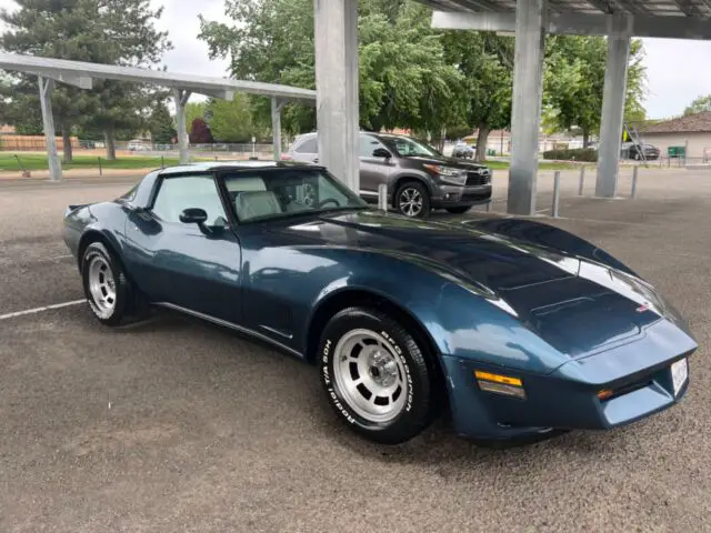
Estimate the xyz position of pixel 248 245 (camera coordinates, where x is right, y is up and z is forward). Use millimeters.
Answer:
(-642, 123, 3604)

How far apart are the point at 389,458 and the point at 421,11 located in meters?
31.2

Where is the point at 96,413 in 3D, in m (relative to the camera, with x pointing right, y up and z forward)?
(-1.45, -0.82, 3.36)

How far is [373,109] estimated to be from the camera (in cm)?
2695

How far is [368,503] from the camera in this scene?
2.51 m

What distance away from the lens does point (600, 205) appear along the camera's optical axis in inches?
578

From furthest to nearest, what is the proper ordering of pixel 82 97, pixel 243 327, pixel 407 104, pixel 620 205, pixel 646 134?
pixel 646 134 > pixel 82 97 > pixel 407 104 > pixel 620 205 > pixel 243 327

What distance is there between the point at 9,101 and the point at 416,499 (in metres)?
46.2

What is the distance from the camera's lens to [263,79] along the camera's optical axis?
3128cm

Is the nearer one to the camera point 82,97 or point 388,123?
point 388,123

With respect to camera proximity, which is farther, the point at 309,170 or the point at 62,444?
the point at 309,170

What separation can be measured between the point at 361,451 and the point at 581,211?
11885mm

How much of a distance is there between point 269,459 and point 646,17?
1830 cm

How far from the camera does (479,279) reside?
2.92m

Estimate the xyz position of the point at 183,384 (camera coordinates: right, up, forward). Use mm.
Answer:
(-1066, -735, 3738)

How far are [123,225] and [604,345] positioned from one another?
11.5 feet

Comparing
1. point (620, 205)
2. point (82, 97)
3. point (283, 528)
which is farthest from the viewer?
point (82, 97)

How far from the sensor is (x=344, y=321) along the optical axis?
2.97 m

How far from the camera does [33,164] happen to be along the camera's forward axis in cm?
3397

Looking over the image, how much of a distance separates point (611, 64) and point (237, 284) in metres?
16.1

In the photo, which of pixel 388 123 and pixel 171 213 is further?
pixel 388 123

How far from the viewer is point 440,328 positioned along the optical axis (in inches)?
104

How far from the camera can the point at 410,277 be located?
286 cm
